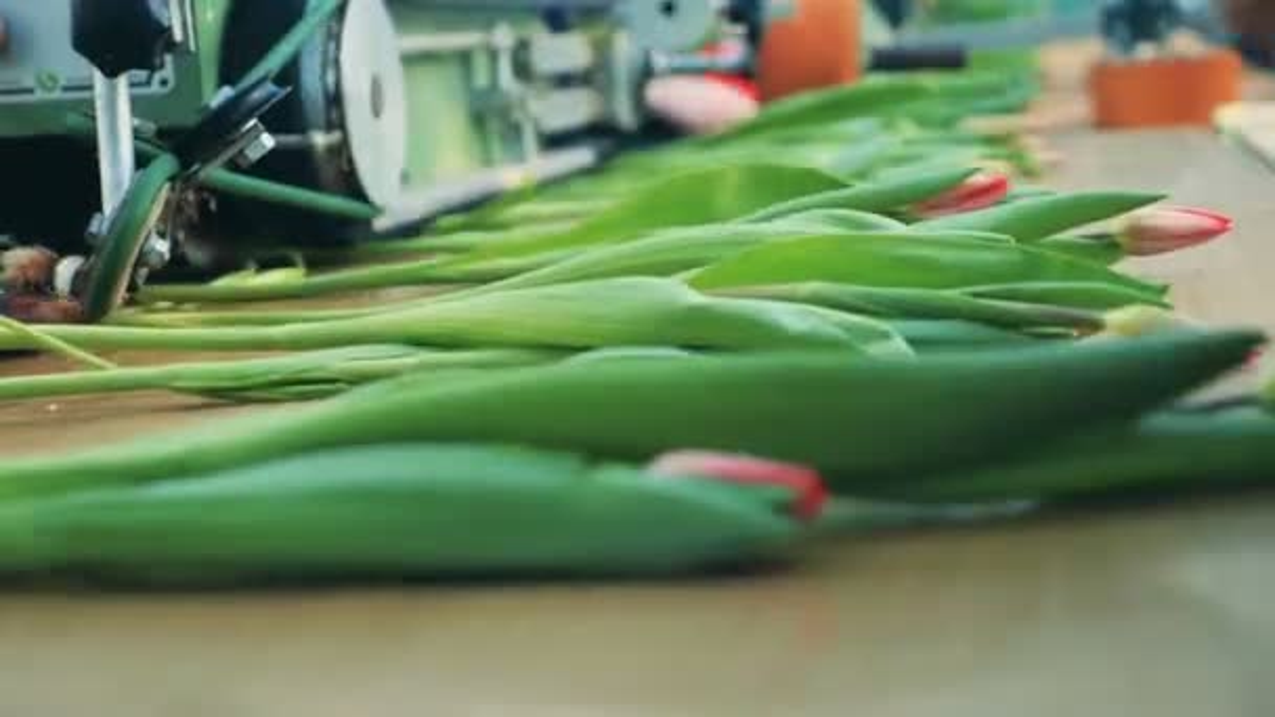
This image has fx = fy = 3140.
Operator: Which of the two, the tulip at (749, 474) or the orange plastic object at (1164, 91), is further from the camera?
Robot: Probably the orange plastic object.
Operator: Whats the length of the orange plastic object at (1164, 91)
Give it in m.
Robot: 0.10 metres, roughly.
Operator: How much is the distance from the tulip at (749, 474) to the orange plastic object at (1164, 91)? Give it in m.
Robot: It comes to 1.45 metres.
